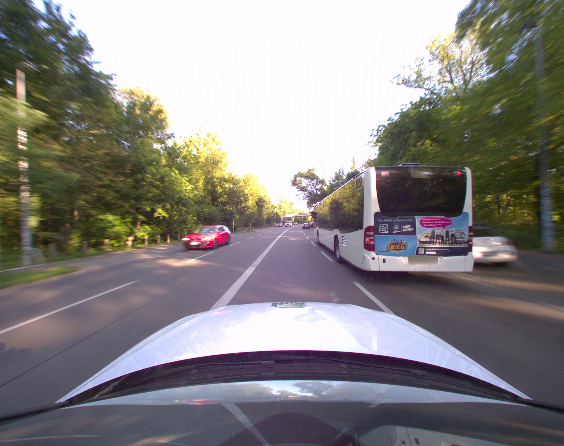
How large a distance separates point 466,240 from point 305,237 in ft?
55.2

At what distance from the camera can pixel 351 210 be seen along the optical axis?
620 centimetres

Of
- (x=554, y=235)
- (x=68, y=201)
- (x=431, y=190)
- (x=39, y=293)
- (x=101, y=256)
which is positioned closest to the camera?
(x=431, y=190)

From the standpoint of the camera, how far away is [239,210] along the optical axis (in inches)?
1468

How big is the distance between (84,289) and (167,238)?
54.8 feet

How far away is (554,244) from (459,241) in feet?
25.1

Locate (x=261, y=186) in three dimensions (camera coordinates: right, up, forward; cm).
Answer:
(-774, 1082, 6594)

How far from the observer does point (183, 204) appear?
1966 centimetres

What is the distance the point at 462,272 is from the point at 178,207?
20.0 meters

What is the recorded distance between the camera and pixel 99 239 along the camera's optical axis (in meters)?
14.1

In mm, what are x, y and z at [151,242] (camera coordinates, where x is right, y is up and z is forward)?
(-12248, -1882, 19295)

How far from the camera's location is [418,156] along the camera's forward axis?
4.68m

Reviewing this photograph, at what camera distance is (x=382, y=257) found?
4.31m

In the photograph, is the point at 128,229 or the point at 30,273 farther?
the point at 128,229

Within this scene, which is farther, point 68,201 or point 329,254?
point 68,201

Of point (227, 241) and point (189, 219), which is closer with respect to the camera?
point (227, 241)

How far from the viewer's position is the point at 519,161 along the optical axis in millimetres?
8635

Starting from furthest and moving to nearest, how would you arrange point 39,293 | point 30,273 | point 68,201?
point 68,201 → point 30,273 → point 39,293

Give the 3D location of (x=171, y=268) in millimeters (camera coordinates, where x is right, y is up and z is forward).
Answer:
(-4147, -1659, 7626)

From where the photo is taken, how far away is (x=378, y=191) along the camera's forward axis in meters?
4.35

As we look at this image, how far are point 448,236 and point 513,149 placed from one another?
7435mm

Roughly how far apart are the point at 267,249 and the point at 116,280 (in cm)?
738

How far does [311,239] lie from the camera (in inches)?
763
